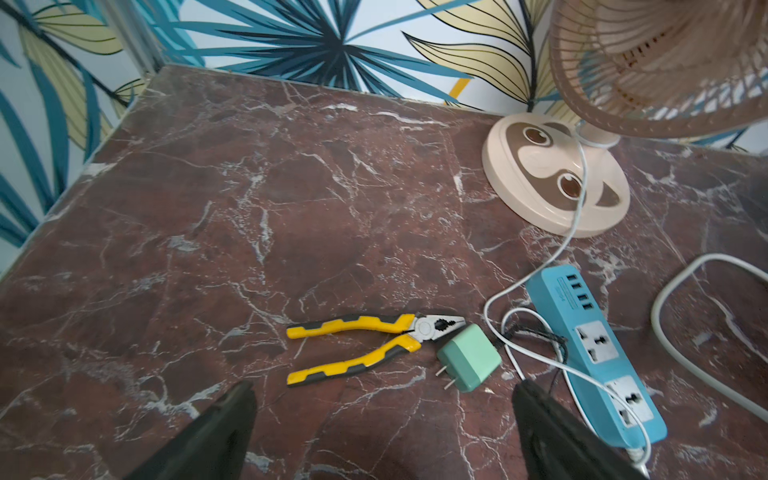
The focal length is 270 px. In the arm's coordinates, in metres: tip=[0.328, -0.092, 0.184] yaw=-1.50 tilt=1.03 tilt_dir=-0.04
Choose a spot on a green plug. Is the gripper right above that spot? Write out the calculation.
Green plug: pixel (470, 359)
Where the gripper would land: (349, 405)
Gap right in the picture ≈ 0.107 m
Gap up in the picture ≈ 0.035 m
Picture right, in the arm's axes = (cos(yaw), sin(yaw)) = (cos(-1.50), sin(-1.50)) = (0.071, -0.997)
Picture up, in the arm's axes = (-sin(yaw), cos(yaw)) = (0.997, 0.071)
Move = gap right × picture right + gap up × picture up = 0.107 × (0.071, -0.997) + 0.035 × (0.997, 0.071) = (0.042, -0.104) m
Target = tip + move = (0.328, -0.092) + (0.042, -0.104) = (0.370, -0.196) m
Distance to move = √(0.042² + (-0.104)²) = 0.112 m
Lined up (within 0.02 m)? 0.112 ≥ 0.02, so no
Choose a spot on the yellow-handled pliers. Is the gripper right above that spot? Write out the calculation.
Yellow-handled pliers: pixel (428, 327)
Where the gripper would land: (349, 405)
Gap right in the picture ≈ 0.073 m
Gap up in the picture ≈ 0.063 m
Picture right, in the arm's axes = (cos(yaw), sin(yaw)) = (cos(-1.50), sin(-1.50)) = (0.071, -0.997)
Picture up, in the arm's axes = (-sin(yaw), cos(yaw)) = (0.997, 0.071)
Move = gap right × picture right + gap up × picture up = 0.073 × (0.071, -0.997) + 0.063 × (0.997, 0.071) = (0.068, -0.068) m
Target = tip + move = (0.328, -0.092) + (0.068, -0.068) = (0.396, -0.160) m
Distance to move = √(0.068² + (-0.068)²) = 0.096 m
Lined up (within 0.02 m)? 0.096 ≥ 0.02, so no
